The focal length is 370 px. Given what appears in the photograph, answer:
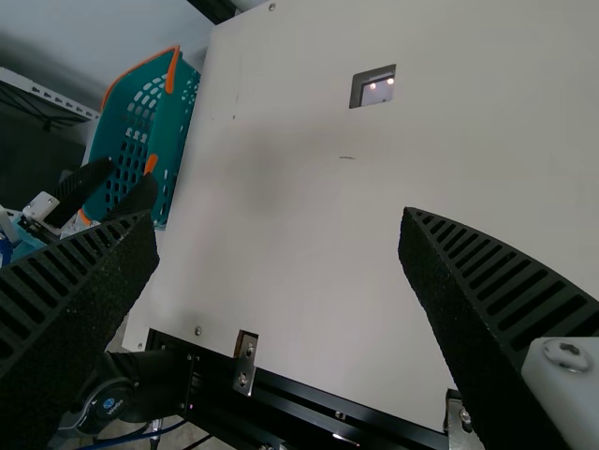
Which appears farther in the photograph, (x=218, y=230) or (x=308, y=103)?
(x=218, y=230)

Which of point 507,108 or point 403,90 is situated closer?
point 507,108

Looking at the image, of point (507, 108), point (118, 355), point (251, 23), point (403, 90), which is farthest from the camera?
point (251, 23)

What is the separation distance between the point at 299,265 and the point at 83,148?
1.128 m

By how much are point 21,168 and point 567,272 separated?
1373 mm

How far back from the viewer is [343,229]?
1.500 feet

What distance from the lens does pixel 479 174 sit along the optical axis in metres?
0.374

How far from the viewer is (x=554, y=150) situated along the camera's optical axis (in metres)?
0.338

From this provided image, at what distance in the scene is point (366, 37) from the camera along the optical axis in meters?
0.504

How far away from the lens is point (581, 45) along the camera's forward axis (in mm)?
344

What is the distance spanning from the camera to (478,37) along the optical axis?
16.00 inches

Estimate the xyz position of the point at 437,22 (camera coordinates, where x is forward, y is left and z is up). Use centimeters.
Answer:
(44.1, -16.6, 24.4)

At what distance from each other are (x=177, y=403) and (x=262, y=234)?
29.2cm

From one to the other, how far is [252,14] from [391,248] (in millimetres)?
532

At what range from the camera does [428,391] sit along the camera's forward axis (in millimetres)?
357

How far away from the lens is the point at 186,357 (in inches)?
22.75

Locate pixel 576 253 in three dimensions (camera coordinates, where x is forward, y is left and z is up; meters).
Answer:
(0.312, -0.237, -0.025)

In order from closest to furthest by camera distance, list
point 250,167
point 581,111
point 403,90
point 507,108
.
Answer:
point 581,111
point 507,108
point 403,90
point 250,167

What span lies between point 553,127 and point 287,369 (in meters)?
0.392

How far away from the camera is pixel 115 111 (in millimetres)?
877

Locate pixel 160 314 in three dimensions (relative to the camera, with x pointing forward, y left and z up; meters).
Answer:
(0.646, 0.246, -0.158)

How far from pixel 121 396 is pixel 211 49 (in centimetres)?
63.9
